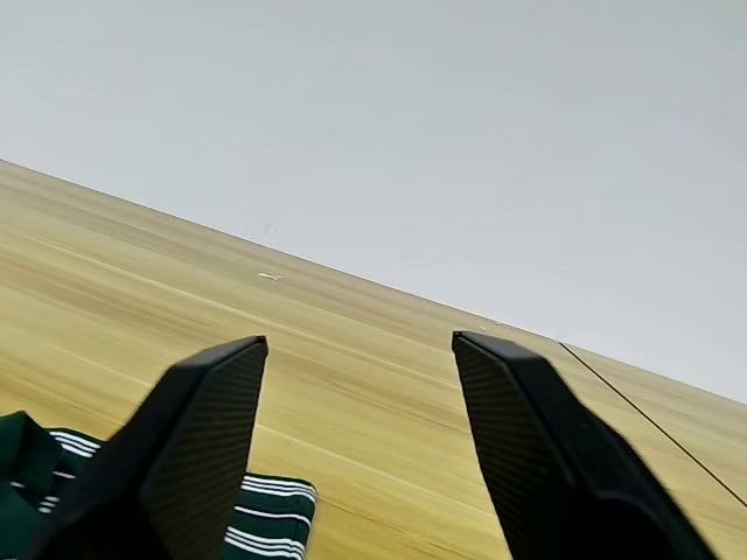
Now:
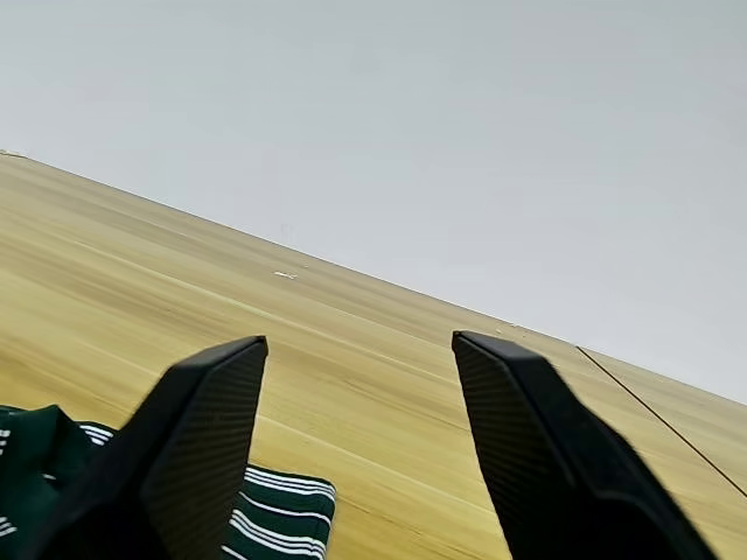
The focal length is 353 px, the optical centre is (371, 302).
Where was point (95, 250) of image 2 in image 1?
[71, 253]
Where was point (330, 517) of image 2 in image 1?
[310, 518]
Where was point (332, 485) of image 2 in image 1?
[312, 486]
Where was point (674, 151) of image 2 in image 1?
[649, 149]
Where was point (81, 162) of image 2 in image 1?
[57, 164]
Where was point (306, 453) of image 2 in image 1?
[287, 454]
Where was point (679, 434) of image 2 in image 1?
[658, 426]
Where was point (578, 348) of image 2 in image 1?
[562, 345]
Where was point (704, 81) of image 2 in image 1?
[678, 80]
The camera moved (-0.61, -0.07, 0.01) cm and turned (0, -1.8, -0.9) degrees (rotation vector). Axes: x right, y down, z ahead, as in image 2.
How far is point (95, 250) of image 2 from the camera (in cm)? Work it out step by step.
Same point in image 1: (71, 253)
Lens distortion: small
With the camera's turn undone = (71, 253) rotated by (0, 1.8, 0.9) degrees = (90, 250)
Parallax in x = 90 - 95 = -5 px, too small to triangulate
Depth ≈ 41.6 cm
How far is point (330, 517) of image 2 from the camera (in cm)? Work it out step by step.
Same point in image 1: (310, 518)
Lens distortion: small
With the camera's turn undone = (310, 518) rotated by (0, 1.8, 0.9) degrees = (318, 516)
Parallax in x = 318 - 330 = -12 px
Pixels from centre = 318 - 371 = -53 px
Depth = (focal length * move right - pixels from centre * move ahead) / parallax = (353 * (-0.61) - (-53) * 0.01) / (-12) = (-215.33 - (-0.53)) / (-12) = -214.8 / (-12) = 17.9 cm
